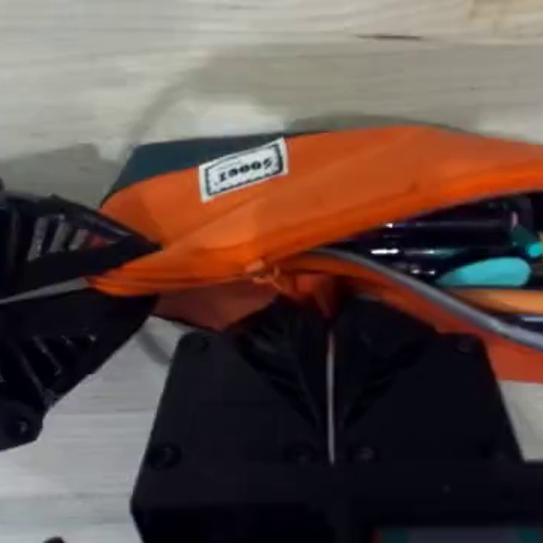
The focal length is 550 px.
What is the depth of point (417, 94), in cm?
25.7
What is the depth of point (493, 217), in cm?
23.8
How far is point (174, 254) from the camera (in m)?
0.188
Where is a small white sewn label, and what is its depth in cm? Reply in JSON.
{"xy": [245, 168], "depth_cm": 22.1}
